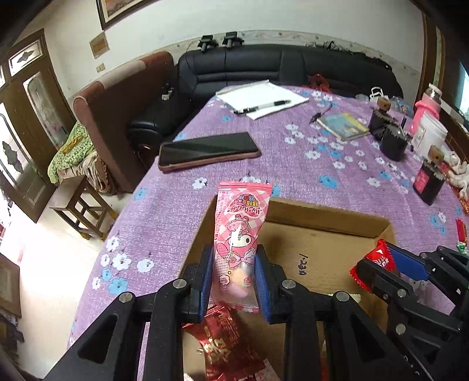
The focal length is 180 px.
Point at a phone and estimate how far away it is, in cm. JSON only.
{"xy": [208, 151], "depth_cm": 27.3}
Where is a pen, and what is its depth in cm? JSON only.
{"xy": [266, 106], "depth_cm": 37.3}
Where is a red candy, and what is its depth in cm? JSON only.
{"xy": [378, 258], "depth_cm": 10.3}
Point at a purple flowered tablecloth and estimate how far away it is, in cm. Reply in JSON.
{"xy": [293, 164], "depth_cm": 25.6}
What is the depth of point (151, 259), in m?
0.185
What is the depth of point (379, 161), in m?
0.241
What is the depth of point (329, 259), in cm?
16.4
